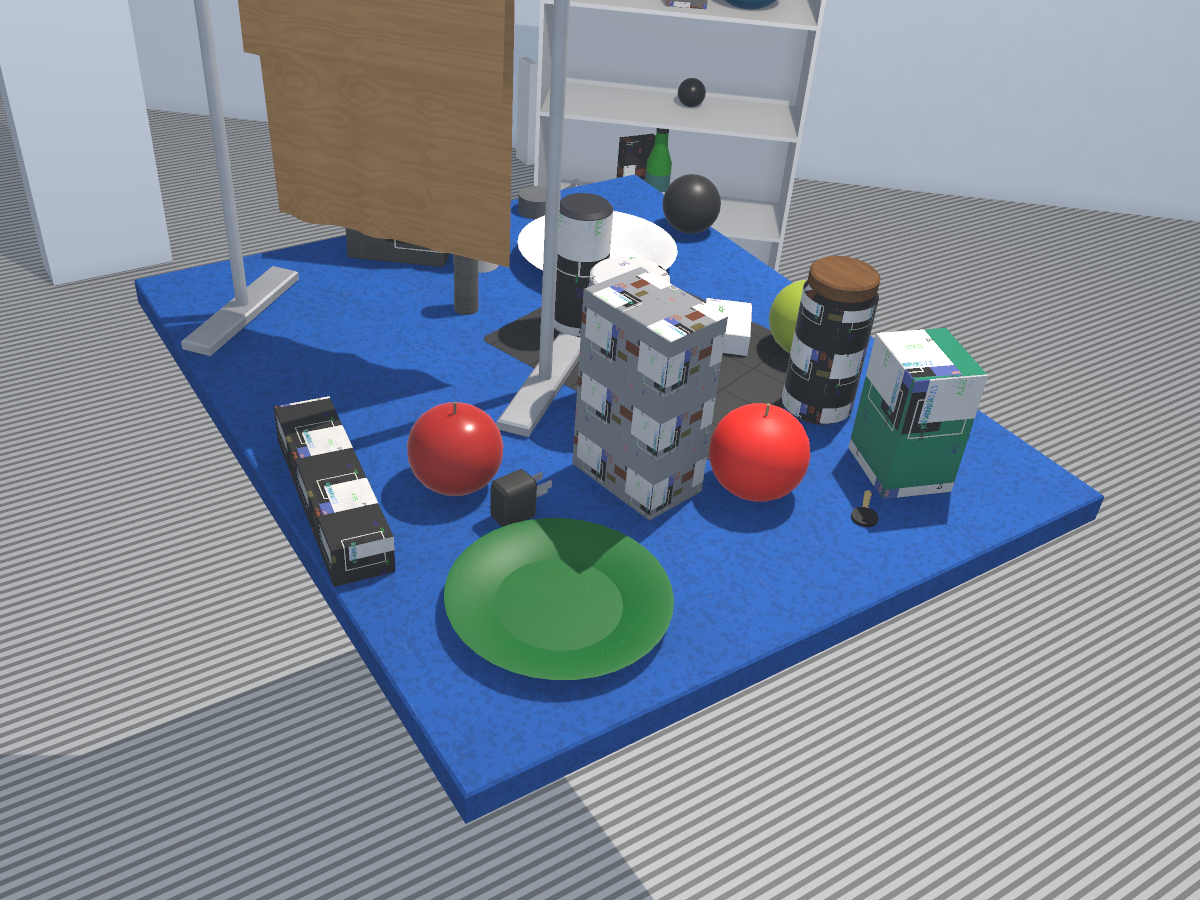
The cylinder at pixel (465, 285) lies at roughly 115.9 cm from the camera.
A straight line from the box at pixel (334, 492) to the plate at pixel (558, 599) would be 19.0 cm long.
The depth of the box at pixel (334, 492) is 89.0 cm.
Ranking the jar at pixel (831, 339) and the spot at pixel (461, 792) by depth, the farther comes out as the jar at pixel (831, 339).
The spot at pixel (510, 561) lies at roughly 88.4 cm from the camera.
